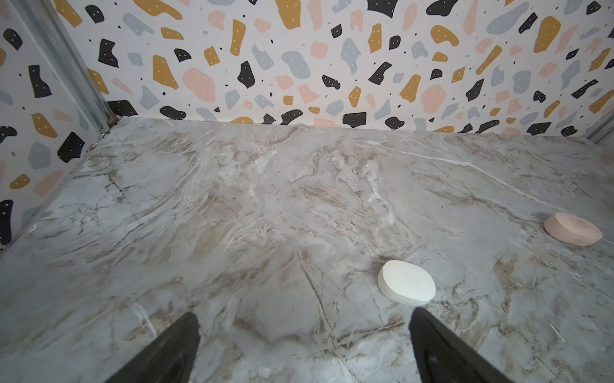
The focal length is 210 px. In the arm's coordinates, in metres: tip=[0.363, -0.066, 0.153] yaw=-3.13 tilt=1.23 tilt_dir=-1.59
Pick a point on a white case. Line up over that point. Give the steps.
White case: pixel (405, 282)
Going straight down, the gripper lands at: (287, 376)
Gap right in the image ≈ 0.128 m
Gap up in the image ≈ 0.076 m
Image right, in the arm's axes = (cos(yaw), sin(yaw)) = (cos(-3.13), sin(-3.13)) = (-1.000, -0.012)
Image up, in the arm's axes = (-sin(yaw), cos(yaw)) = (0.012, -1.000)
Move = gap right · image right + gap up · image up = 0.128 · (-1.000, -0.012) + 0.076 · (0.012, -1.000) = (-0.127, -0.078) m
Goal = tip + move = (0.363, -0.066) + (-0.127, -0.078) = (0.236, -0.144) m
Length of the move = √((-0.127)² + (-0.078)²) = 0.149 m
Already lined up (within 0.02 m)? 0.149 ≥ 0.02, so no
